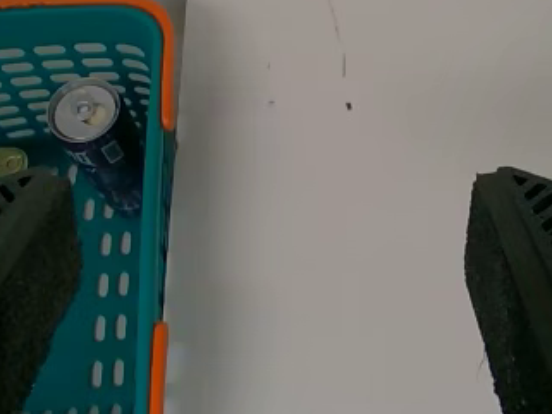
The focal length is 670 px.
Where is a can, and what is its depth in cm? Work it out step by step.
Location: (90, 119)
Opposite edges: (78, 165), (135, 123)
Apparent span = √((135 - 78)² + (165 - 123)²) = 71 px
Physical span ≈ 5.3 cm
Depth = focal length × physical span / apparent span = 670 × 5.3 / 71 = 50.0 cm
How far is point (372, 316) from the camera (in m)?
0.435
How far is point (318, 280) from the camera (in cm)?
44.7
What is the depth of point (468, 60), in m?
0.520
